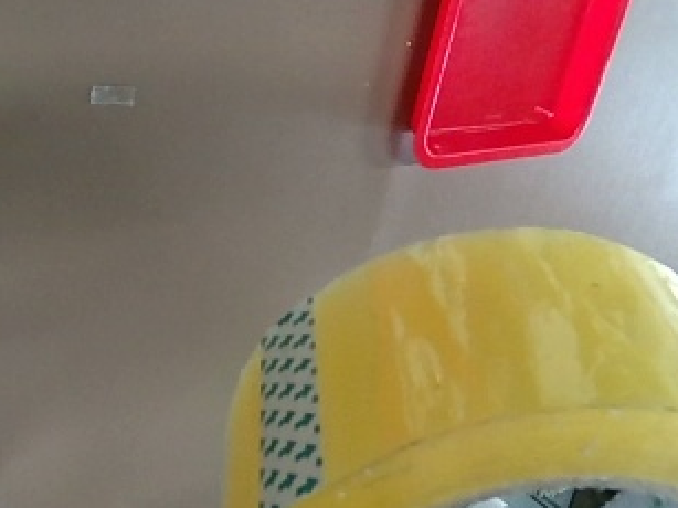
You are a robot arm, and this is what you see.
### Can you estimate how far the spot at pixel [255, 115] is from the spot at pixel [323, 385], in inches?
Measured point to point, the spot at pixel [323, 385] and the spot at pixel [255, 115] are 21.2 inches apart.

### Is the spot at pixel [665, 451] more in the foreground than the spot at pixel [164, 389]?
yep

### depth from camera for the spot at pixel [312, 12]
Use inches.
From the lens, the spot at pixel [312, 12] is about 25.5 inches away.

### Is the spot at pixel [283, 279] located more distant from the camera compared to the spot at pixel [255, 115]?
yep

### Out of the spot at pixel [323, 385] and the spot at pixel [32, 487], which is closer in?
Comparing how far the spot at pixel [323, 385] and the spot at pixel [32, 487] are from the camera, the nearer is the spot at pixel [323, 385].

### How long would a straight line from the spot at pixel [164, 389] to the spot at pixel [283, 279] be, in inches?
Going straight from the spot at pixel [164, 389] to the spot at pixel [283, 279] covers 5.6 inches.

